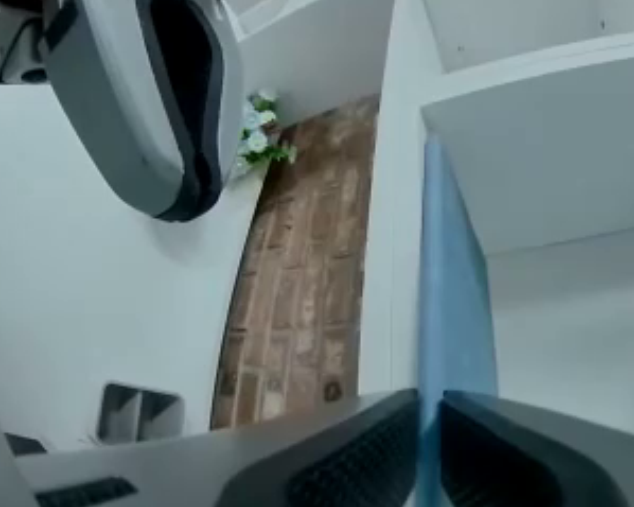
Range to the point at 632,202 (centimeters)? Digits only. 21.5
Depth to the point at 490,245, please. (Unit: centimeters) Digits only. 33.0
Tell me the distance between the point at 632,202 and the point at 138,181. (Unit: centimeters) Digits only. 38.6
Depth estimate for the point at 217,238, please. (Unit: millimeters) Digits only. 682
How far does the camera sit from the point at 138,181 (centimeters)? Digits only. 10.3
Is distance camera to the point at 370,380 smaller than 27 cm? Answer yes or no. Yes
